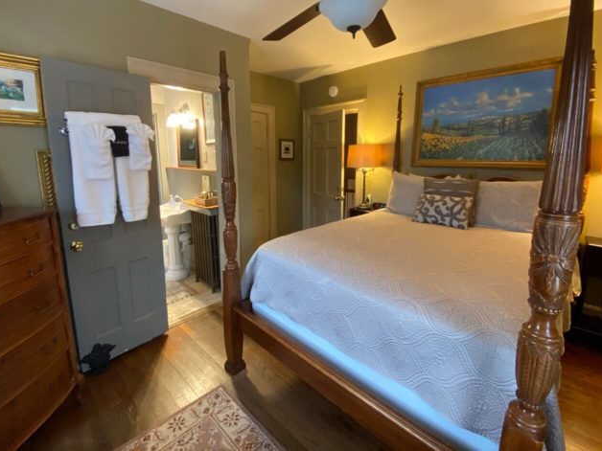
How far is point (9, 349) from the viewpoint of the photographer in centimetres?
134

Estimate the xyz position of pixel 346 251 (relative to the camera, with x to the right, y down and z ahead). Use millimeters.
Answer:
(252, 143, 1751)

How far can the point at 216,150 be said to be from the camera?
2.85 m

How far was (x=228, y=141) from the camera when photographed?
181 cm

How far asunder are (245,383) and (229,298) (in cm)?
55

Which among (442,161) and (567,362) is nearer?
(567,362)

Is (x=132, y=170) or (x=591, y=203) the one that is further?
(x=591, y=203)

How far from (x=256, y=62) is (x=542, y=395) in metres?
3.70

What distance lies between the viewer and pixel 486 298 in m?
1.21

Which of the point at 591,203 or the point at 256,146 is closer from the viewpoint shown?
the point at 591,203

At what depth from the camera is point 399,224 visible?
248 cm

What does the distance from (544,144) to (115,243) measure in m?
3.38

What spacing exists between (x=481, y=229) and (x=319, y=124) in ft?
8.14

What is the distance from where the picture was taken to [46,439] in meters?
1.57

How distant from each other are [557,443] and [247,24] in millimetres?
2971

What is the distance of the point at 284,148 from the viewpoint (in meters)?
4.33

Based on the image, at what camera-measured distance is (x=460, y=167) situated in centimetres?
307

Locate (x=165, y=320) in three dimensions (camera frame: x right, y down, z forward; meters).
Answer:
(-1.06, 0.74, 2.46)

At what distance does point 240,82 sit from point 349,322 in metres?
2.29

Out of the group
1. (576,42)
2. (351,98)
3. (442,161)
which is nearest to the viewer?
(576,42)

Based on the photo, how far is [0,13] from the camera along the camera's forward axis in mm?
1587

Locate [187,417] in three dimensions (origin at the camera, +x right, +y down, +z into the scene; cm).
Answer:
(-62, 105, 171)

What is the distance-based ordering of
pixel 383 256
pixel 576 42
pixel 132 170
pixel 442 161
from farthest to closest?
pixel 442 161 → pixel 132 170 → pixel 383 256 → pixel 576 42
